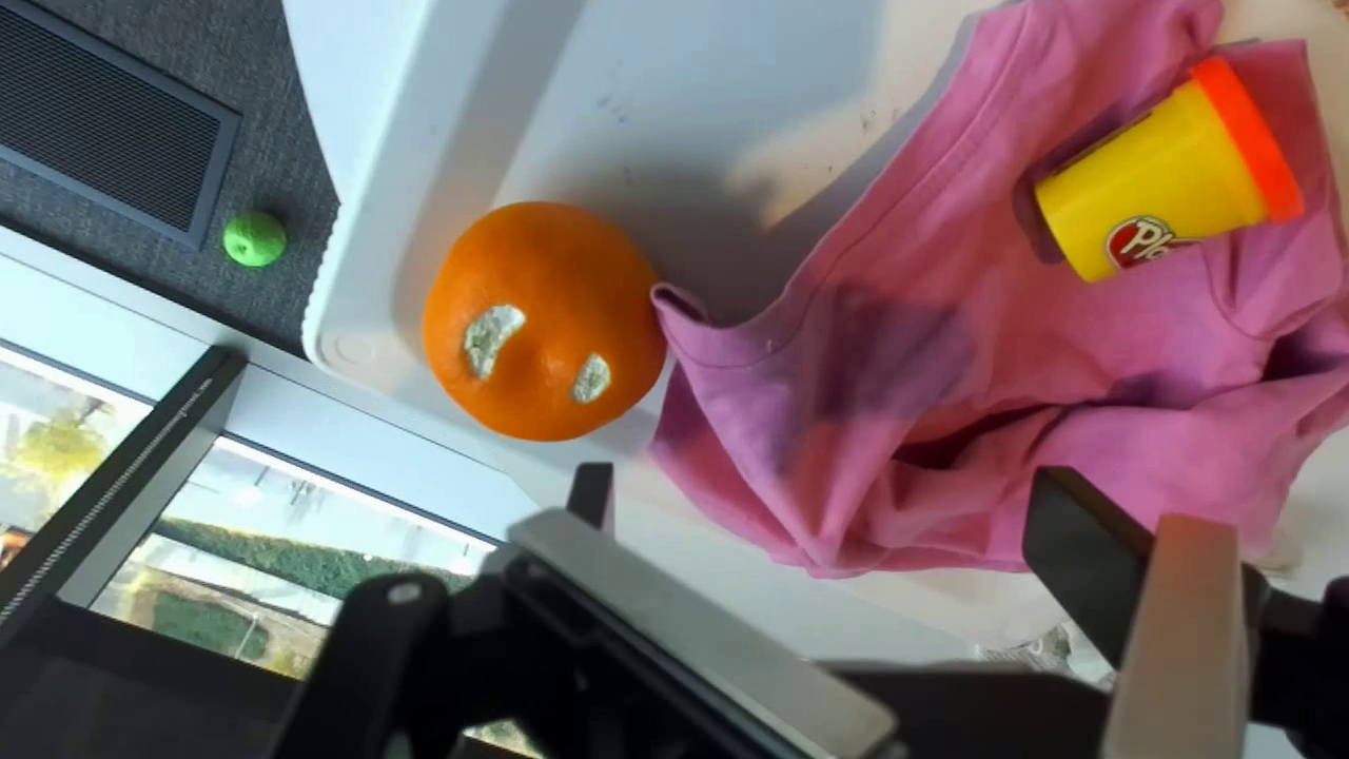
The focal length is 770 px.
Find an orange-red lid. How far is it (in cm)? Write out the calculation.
Position in the image: (1250, 139)
Edges: (1207, 59), (1293, 217)
Size in the image = sqrt((1293 - 1207)^2 + (217 - 59)^2) = 180 px
Actual size: about 4.8 cm
Distance = focal length * actual size / size in the image = 770 * 4.8 / 180 = 20.5 cm
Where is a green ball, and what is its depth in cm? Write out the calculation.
Position in the image: (253, 238)
Edges: (255, 210), (255, 268)
Size in the image = 268 - 210 = 58 px
Actual size: about 8.6 cm
Distance = focal length * actual size / size in the image = 770 * 8.6 / 58 = 114.2 cm
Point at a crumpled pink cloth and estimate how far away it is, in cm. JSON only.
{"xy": [949, 369], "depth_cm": 25.4}
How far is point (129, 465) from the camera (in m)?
1.02
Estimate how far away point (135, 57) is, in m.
1.05
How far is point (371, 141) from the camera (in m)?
0.24
